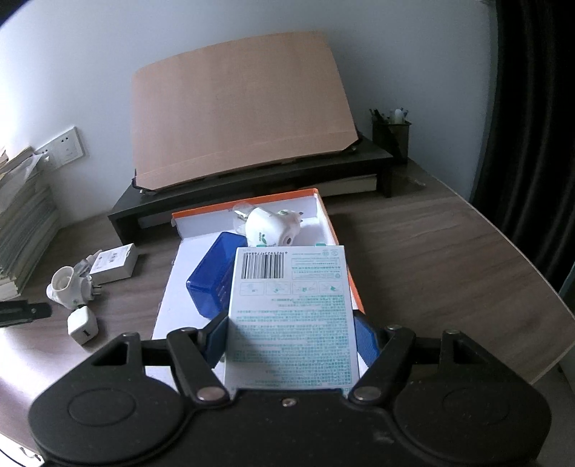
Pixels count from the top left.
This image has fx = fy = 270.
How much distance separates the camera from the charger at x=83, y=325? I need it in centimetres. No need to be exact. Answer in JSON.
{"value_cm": 26}

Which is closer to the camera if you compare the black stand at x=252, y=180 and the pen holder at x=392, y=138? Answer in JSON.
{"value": "black stand"}

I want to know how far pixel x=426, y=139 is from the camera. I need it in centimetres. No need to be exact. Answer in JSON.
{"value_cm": 60}

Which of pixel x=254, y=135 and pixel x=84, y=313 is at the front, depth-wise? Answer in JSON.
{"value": "pixel x=84, y=313"}

